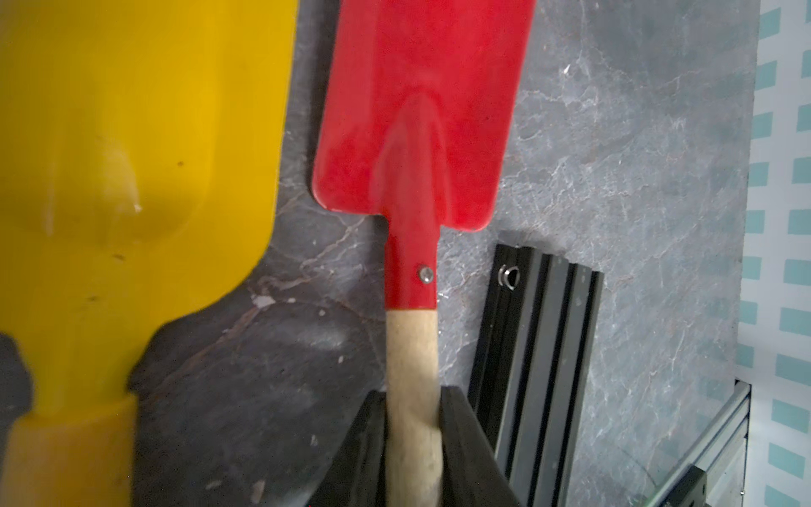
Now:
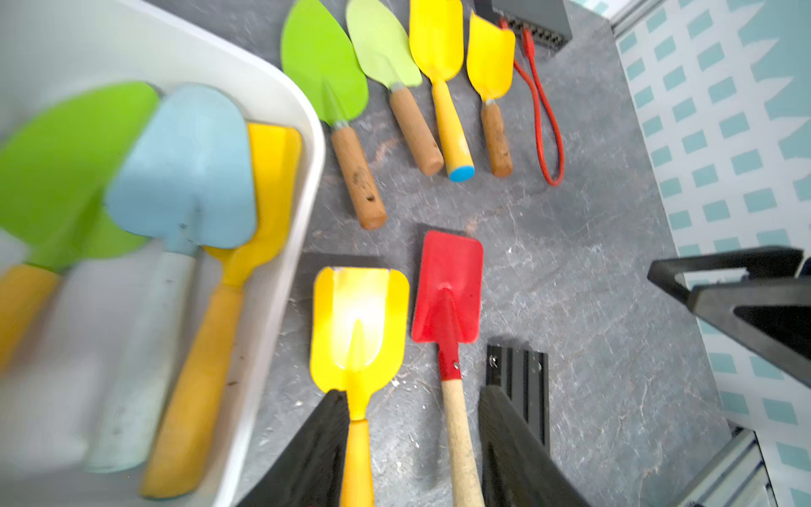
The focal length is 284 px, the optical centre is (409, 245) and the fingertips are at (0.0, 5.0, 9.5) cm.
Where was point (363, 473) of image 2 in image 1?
out of view
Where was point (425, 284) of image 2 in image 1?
[361, 57]
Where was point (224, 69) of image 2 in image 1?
out of view
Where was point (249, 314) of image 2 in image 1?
out of view
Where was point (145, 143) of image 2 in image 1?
out of view
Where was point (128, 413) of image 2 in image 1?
out of view
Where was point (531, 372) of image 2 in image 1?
[574, 303]
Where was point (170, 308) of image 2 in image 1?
out of view
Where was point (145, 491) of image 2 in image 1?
out of view
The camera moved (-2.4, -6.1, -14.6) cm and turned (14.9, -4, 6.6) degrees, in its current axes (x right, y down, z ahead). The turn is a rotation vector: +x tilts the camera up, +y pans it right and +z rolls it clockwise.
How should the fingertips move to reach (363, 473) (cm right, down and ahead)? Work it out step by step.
In image 1: out of view, so can't triangulate
Depth ~ 18.7 cm
Right of the camera ~ -3.1 cm
Down from the camera ~ 14.1 cm
Offset = (right, down, depth) - fingertips = (-3.1, 14.1, 18.7) - (0.0, 5.0, 9.5) = (-3.1, 9.1, 9.2) cm
Is that point where the fingertips would close? no
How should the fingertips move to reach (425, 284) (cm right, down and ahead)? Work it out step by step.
In image 1: (361, 57)
Lens distortion: small
Without the rotation = (361, 57) rotated by (-14.9, 4, -6.6) degrees = (371, 155)
Shift in y = 155 - 284 = -129 px
Pixels from centre = 155 - 245 = -90 px
Depth = (focal length * move down - pixels from centre * move ahead) / shift = (284 * (-6.1) - (-90) * (-14.6)) / (-129) = (-1732.4 - 1314) / (-129) = -3046.4 / (-129) = 23.6 cm
Right of the camera = (x - centre x) * depth / focal length = (425 - 409) * 23.6 / 284 = 1.3 cm
Down from the camera = (y - centre y) * depth / focal length = (284 - 245) * 23.6 / 284 = 3.2 cm
Offset = (right, down, depth) - fingertips = (1.3, 3.2, 23.6) - (0.0, 5.0, 9.5) = (1.3, -1.8, 14.1) cm
Is that point where the fingertips would close? no
